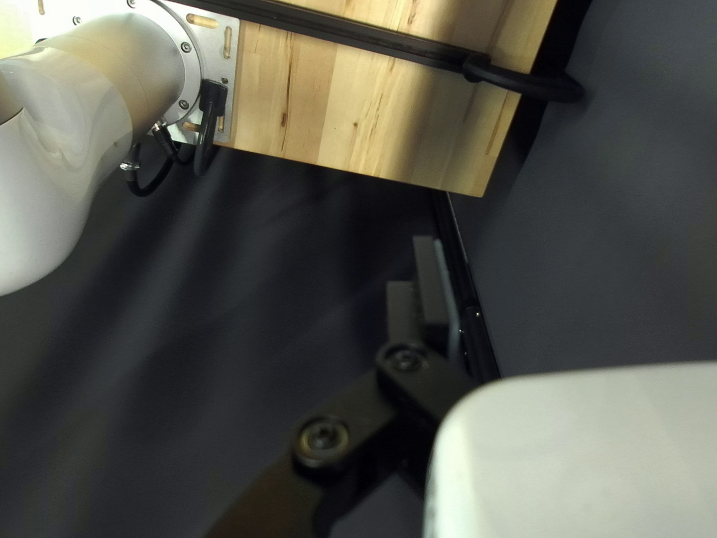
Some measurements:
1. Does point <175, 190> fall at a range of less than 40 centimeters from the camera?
Nope.
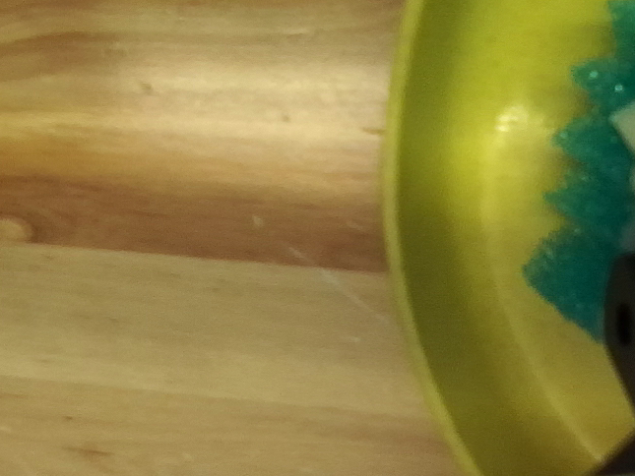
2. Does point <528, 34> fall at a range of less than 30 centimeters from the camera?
Yep.
